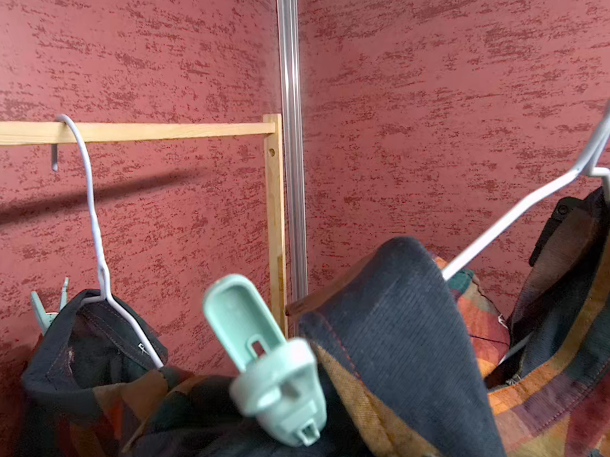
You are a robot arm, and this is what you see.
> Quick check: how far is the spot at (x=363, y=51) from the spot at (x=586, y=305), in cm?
Roughly 73.1 cm in a straight line.
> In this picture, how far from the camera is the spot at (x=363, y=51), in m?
Estimated at 0.836 m.
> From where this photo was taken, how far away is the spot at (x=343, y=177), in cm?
That's 90.6 cm.
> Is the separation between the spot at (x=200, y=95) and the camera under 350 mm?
No.
